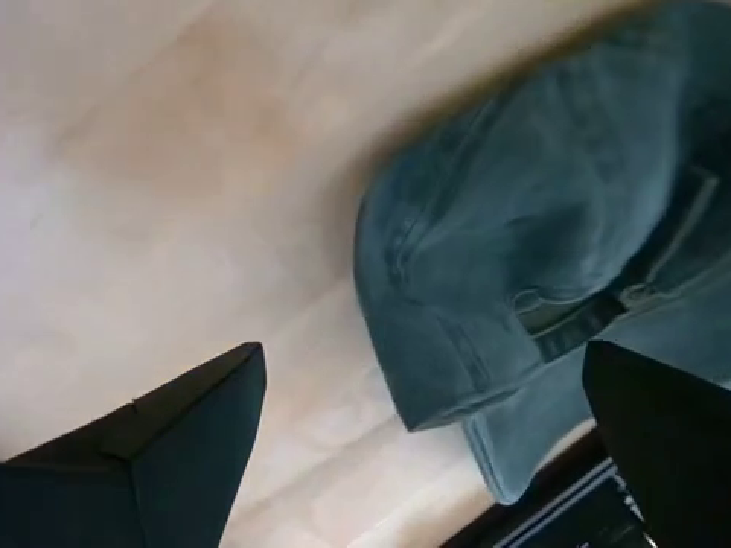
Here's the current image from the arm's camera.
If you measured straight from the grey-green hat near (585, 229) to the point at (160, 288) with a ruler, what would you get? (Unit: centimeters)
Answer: 14.7 centimeters
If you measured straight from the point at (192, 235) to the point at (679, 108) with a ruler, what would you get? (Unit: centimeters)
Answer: 17.5 centimeters
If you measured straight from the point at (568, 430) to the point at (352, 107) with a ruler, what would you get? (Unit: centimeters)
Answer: 21.7 centimeters
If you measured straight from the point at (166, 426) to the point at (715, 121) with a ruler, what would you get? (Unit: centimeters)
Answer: 21.0 centimeters
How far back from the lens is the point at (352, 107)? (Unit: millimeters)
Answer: 160 millimeters
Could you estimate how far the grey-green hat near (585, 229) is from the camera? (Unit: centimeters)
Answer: 16.9 centimeters
